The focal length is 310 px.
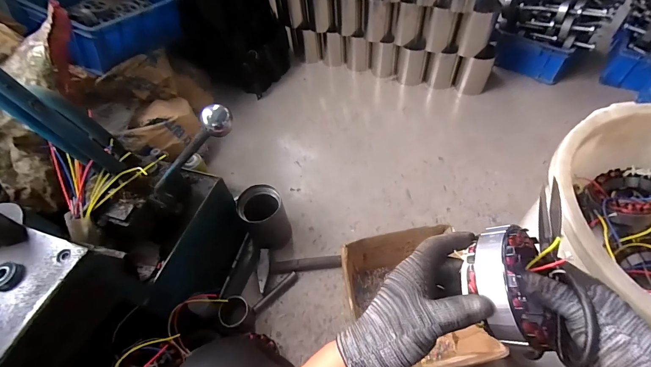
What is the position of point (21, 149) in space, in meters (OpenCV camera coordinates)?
(-0.605, -0.067, 0.627)

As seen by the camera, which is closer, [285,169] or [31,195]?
[31,195]

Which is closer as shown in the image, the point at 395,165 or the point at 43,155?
the point at 43,155

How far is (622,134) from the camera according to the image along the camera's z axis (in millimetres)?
532

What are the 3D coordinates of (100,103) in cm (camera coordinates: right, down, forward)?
(-73.8, -26.3, 103.3)

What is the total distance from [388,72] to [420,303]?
4.042 feet

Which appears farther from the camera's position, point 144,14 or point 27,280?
point 144,14

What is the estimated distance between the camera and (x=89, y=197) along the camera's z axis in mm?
614

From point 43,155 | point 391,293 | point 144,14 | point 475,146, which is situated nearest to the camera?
point 391,293

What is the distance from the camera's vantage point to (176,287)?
27.12 inches

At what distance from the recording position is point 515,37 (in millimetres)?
1257

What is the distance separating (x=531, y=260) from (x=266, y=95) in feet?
3.92

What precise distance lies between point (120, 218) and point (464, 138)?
108.6 cm

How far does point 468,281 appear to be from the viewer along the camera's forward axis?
0.31 metres

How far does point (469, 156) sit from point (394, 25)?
0.57 meters

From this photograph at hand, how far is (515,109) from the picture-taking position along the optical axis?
1.21m

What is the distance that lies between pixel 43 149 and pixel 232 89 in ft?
2.54

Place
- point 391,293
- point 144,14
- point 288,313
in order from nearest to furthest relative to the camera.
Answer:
point 391,293
point 288,313
point 144,14

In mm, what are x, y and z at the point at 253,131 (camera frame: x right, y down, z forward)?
(-277, -200, 1215)

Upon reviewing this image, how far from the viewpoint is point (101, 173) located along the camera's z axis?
0.62 meters

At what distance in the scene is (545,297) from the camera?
31.0 centimetres

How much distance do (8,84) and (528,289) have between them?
708mm

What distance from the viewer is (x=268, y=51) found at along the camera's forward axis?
1.35 metres
